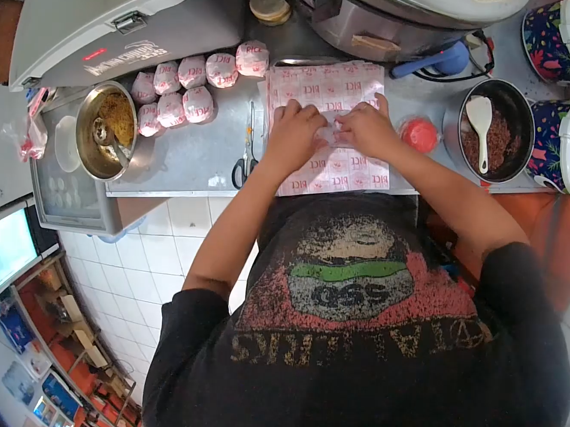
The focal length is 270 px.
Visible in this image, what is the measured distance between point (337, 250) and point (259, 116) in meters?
0.404

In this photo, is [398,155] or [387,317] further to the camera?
[398,155]

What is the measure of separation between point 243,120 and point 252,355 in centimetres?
50.9

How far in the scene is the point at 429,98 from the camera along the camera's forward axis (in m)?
0.518

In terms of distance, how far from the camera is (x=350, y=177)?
581 millimetres

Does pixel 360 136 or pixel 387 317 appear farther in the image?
pixel 360 136

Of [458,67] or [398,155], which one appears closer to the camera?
[398,155]

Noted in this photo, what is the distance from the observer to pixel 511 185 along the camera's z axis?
539 millimetres

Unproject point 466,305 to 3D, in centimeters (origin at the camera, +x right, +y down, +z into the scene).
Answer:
(17.0, 9.6, 20.1)

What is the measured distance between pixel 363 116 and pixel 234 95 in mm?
320

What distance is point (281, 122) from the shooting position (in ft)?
1.458

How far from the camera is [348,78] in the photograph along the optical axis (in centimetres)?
51.2

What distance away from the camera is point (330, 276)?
0.893 feet

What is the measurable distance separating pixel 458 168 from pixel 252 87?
0.545 meters

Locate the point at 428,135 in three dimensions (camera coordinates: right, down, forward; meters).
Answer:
(0.308, -0.169, 0.494)

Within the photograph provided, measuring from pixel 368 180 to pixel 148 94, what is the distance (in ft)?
1.882

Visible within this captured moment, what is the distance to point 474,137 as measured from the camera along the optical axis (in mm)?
512

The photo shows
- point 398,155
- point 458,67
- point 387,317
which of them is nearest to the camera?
point 387,317

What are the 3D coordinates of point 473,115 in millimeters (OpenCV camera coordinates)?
(448, -235, 486)

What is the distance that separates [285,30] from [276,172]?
357 millimetres

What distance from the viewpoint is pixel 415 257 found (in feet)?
0.956

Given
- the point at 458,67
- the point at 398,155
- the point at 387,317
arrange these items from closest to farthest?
the point at 387,317 < the point at 398,155 < the point at 458,67

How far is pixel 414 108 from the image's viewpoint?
0.533 meters
